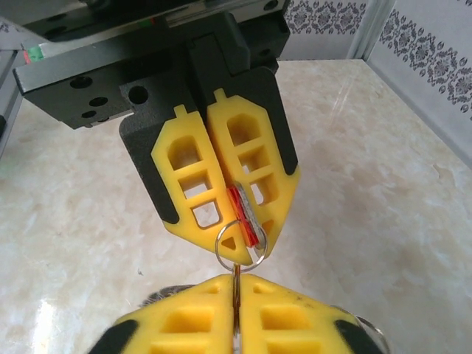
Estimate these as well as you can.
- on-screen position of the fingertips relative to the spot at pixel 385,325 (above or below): above
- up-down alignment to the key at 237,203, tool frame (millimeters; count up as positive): 21
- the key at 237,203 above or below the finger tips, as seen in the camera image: above
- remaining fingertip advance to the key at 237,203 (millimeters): 19
